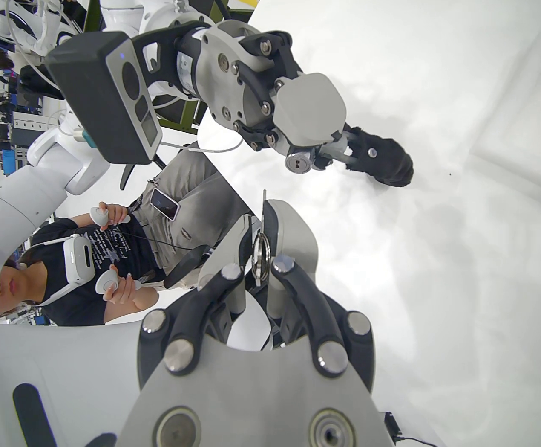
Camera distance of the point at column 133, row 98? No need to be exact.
10cm from the camera.
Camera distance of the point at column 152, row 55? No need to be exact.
15cm from the camera.
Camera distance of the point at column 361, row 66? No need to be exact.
34cm from the camera.
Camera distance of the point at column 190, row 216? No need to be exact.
74cm from the camera.
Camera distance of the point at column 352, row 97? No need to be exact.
36cm from the camera.
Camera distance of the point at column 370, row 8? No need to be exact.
32cm from the camera.
